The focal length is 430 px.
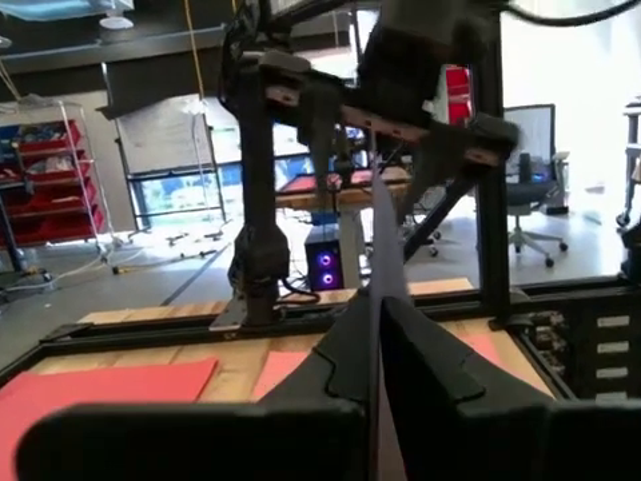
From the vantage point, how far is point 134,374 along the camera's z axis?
61.9 cm

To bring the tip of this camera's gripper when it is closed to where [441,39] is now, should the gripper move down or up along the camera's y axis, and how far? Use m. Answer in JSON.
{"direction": "up", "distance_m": 0.147}

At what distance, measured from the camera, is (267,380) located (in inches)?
21.97

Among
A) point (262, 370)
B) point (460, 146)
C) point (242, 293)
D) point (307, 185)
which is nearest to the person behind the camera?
point (460, 146)

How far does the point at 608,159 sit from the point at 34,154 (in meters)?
5.618

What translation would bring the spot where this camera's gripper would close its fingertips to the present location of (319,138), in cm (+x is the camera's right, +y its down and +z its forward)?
(-1.6, -9.1, 19.3)

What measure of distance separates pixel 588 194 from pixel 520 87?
1.211m

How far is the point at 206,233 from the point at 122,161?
1217 millimetres

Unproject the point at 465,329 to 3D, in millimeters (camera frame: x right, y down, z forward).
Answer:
(210, 129, 615)

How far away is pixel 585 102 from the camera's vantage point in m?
3.944

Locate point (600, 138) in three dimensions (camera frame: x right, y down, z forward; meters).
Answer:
(2.630, -0.961, 3.914)

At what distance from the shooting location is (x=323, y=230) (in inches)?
110.47

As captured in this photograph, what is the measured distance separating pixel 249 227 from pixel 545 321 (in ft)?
1.533

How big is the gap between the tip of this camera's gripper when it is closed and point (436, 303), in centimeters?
61.0

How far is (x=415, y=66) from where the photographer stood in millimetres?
296

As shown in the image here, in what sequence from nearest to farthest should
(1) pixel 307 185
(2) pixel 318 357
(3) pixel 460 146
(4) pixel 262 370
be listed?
(2) pixel 318 357
(3) pixel 460 146
(4) pixel 262 370
(1) pixel 307 185

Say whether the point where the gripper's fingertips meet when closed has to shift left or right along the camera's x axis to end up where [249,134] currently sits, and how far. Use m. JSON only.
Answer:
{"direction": "left", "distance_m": 0.111}

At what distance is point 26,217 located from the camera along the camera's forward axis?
15.191ft

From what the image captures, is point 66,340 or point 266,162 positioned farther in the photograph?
point 66,340

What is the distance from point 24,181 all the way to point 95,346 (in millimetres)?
4352

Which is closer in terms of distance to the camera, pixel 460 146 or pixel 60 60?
pixel 460 146

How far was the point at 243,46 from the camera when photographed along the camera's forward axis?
556 millimetres

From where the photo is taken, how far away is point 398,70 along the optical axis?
0.306 metres

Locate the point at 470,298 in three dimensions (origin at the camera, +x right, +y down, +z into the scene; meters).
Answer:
(0.239, 0.092, 0.674)

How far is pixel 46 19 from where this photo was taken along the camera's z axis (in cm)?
436.9

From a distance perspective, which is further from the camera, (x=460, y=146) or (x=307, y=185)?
(x=307, y=185)

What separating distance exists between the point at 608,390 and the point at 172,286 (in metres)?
3.486
